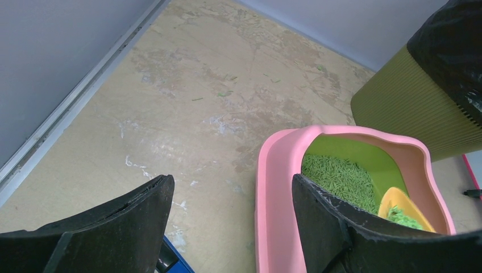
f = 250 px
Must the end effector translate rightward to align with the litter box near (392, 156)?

yes

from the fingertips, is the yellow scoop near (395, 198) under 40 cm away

yes

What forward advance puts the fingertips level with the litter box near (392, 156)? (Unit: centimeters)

roughly 17.3 cm

